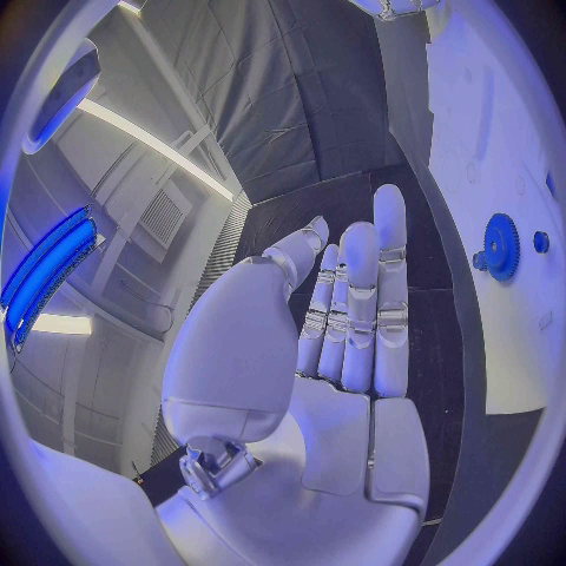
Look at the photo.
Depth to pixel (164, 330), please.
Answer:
Somewhere near 1251 mm.
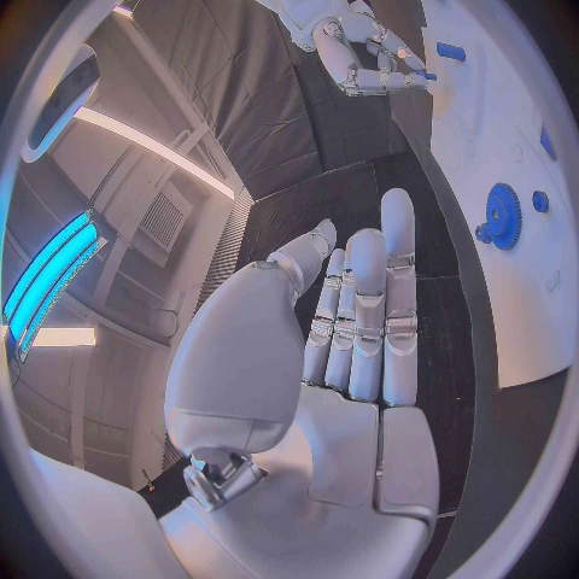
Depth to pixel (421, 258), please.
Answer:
Somewhere near 633 mm.
